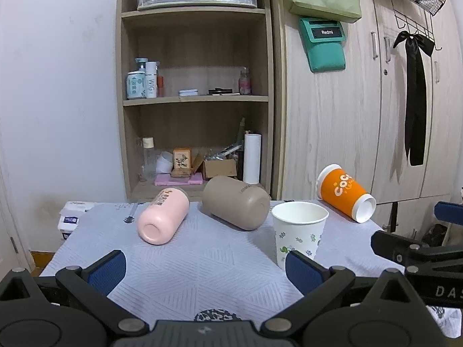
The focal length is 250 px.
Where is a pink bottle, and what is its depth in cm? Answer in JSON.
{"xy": [158, 224], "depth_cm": 35.6}
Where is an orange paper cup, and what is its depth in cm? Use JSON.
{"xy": [336, 187], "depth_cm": 46.4}
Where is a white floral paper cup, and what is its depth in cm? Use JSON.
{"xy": [301, 227], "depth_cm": 27.4}
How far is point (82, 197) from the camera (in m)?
1.185
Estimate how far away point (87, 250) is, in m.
0.358
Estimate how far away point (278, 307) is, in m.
0.251
